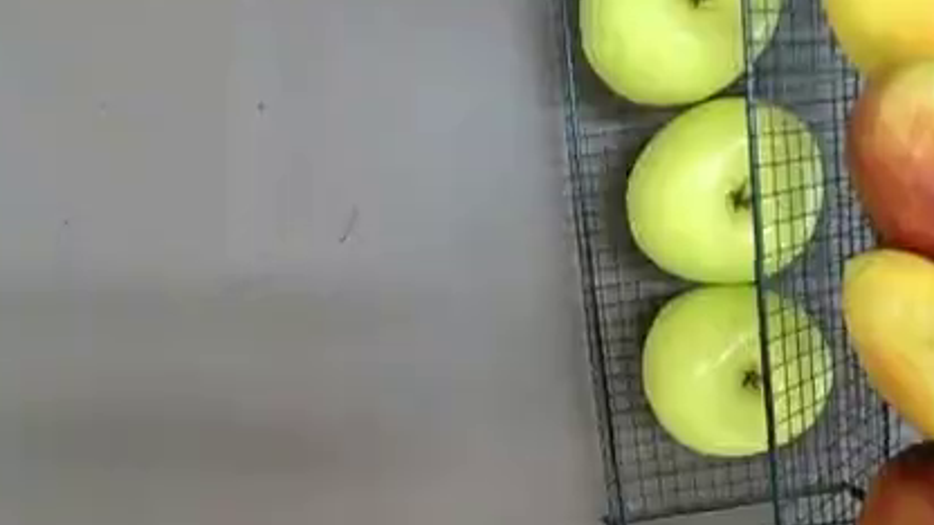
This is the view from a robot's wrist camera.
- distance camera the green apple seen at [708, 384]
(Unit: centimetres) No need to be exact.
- About 52 cm
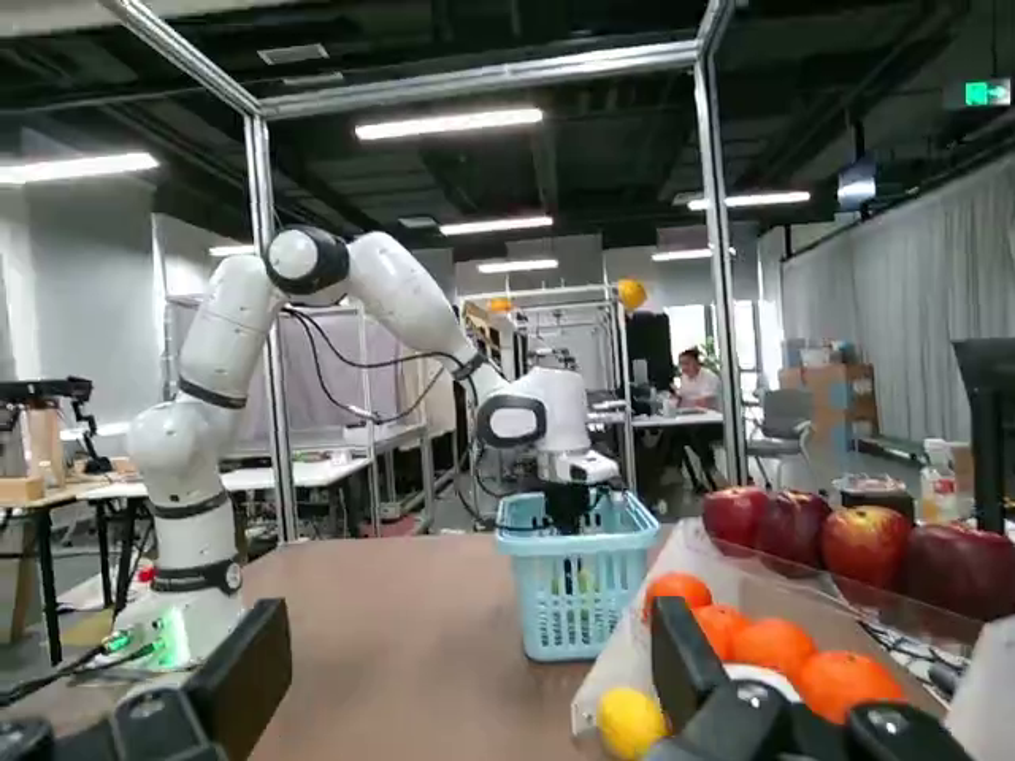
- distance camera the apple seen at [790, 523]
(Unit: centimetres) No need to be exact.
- About 59 cm
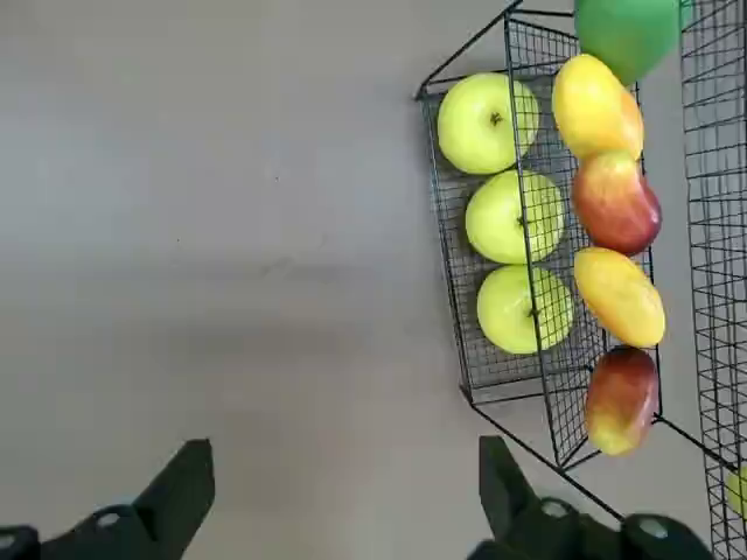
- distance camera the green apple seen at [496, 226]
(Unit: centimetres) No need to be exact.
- About 50 cm
